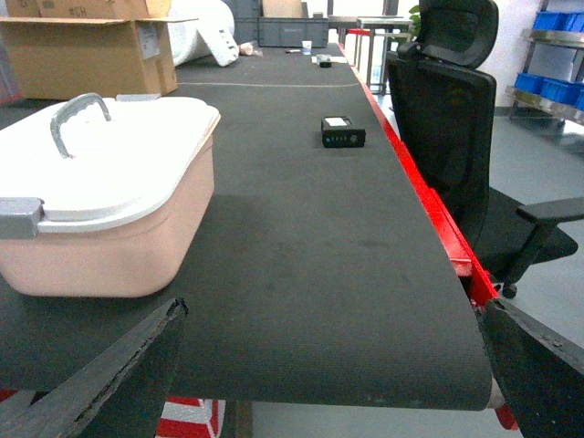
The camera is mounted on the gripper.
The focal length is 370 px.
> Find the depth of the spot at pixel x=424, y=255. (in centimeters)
49.0 cm.
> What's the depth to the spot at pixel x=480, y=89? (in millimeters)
806 mm.
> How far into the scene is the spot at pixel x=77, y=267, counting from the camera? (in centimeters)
37.0 cm.
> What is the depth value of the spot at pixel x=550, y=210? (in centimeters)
99.8 cm.
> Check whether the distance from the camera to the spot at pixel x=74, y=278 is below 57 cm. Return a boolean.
True
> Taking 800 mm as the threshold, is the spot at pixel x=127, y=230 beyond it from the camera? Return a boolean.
False
